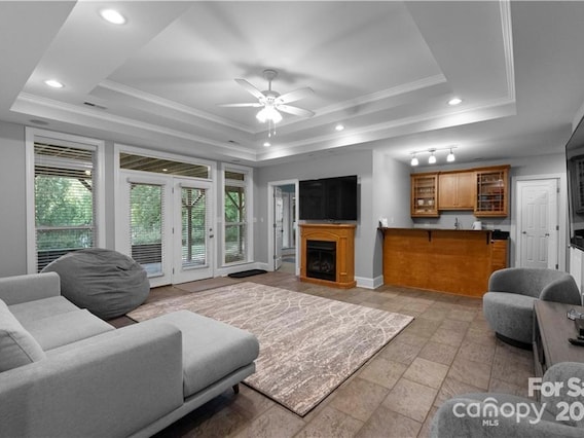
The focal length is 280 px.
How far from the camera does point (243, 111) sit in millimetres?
4200

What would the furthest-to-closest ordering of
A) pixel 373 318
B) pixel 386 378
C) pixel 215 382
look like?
pixel 373 318 > pixel 386 378 > pixel 215 382

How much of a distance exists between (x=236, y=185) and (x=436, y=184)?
4611 millimetres

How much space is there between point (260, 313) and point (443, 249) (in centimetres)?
318

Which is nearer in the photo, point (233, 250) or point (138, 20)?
point (138, 20)

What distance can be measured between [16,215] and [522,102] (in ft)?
20.3

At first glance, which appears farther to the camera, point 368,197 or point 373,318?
point 368,197

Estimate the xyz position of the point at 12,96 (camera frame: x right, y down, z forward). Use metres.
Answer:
(-2.81, -1.24, 3.00)

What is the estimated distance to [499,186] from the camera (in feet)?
18.6

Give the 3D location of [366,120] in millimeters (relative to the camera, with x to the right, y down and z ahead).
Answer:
(1104, -1443, 4098)

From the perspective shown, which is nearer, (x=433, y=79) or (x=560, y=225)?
(x=433, y=79)

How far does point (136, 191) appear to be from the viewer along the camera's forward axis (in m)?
4.98

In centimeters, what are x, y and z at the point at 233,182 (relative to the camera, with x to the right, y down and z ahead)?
(-130, -83, 650)

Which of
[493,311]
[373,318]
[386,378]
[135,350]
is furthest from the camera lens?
[373,318]

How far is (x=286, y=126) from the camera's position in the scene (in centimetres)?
469

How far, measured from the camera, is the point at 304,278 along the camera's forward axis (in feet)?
18.7

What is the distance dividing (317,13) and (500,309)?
314 centimetres

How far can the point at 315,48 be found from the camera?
2.60m

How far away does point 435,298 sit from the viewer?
14.2ft

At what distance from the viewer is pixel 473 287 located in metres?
4.38

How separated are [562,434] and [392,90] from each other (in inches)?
134

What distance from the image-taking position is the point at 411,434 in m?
1.67

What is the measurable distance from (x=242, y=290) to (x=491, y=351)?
11.9 ft
